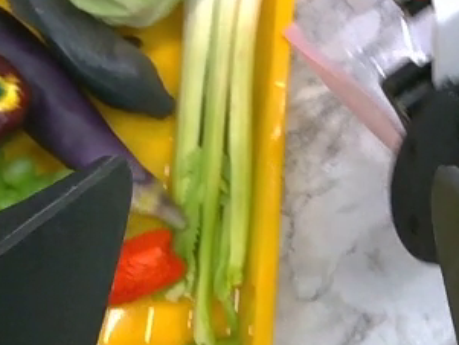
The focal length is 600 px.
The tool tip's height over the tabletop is 0.278 m.
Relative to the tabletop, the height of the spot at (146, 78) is 0.037 m.
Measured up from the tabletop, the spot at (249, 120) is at 0.027 m.
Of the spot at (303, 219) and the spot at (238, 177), the spot at (303, 219) is lower.
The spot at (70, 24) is 0.055 m above the tabletop.
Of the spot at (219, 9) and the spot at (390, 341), the spot at (219, 9) is higher.
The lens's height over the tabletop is 0.423 m.
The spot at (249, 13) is 0.035 m above the tabletop.
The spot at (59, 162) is 0.025 m above the tabletop.
